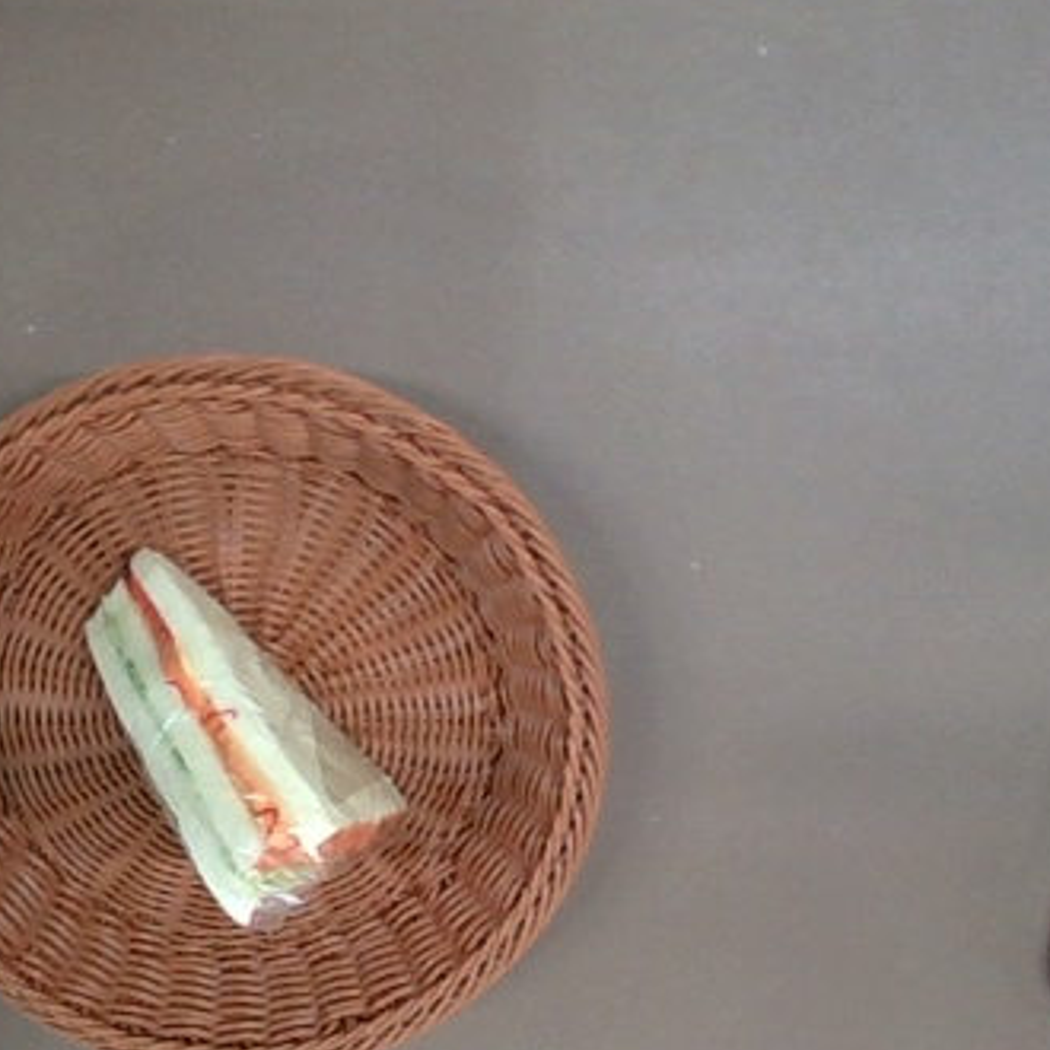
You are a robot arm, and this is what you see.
If you ran np.flipud on the photo, which side would the sandwich appear on, left or right?
Answer: Left.
Is this statement false or true: the sandwich is larger than the reddish-brown woven basket @ (377, 555) in real life?
Answer: False.
Photographed from the same distance, which would take up more pixels in the image, the reddish-brown woven basket @ (377, 555) or the sandwich?
Answer: The reddish-brown woven basket.
